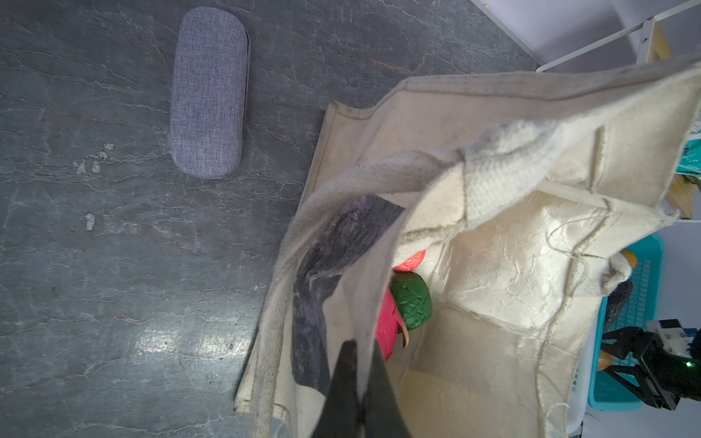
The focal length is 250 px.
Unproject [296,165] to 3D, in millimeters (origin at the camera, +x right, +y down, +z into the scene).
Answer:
(-73, -60, 309)

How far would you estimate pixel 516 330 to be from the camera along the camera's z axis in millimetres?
295

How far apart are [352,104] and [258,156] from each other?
144 mm

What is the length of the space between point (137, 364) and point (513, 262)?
1.343 ft

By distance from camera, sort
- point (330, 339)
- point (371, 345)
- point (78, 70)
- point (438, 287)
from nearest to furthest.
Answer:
point (371, 345)
point (330, 339)
point (78, 70)
point (438, 287)

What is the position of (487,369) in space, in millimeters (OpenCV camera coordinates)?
(157, 168, 289)

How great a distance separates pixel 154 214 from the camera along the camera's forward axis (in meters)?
0.250

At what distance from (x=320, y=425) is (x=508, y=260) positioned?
288mm

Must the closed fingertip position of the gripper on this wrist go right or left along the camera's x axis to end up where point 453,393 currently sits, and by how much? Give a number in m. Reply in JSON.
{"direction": "right", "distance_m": 0.115}

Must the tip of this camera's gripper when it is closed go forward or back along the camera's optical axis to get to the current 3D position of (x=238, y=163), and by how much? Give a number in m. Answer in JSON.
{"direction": "forward", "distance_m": 0.164}

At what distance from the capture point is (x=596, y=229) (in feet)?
0.705

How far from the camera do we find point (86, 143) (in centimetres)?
22.8

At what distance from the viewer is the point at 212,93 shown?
9.48 inches

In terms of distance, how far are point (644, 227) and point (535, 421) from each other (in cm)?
20.7

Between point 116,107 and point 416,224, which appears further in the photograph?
point 116,107

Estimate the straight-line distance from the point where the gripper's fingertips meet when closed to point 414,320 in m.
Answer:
0.199

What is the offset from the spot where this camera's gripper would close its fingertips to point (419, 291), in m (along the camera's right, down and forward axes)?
(0.074, 0.029, 0.186)

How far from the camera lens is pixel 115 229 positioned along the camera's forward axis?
23.7 cm

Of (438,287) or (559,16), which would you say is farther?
(559,16)

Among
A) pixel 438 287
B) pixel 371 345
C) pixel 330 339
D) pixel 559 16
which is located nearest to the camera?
pixel 371 345

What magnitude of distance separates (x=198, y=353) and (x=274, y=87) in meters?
0.296

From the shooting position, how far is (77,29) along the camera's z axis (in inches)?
8.83

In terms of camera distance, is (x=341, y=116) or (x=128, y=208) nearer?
(x=128, y=208)

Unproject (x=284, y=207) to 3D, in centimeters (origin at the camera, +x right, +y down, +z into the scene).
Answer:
(-8.6, -1.0, 30.4)

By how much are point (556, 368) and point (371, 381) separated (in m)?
0.317

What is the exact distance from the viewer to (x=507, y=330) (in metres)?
0.301

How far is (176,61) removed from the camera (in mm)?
237
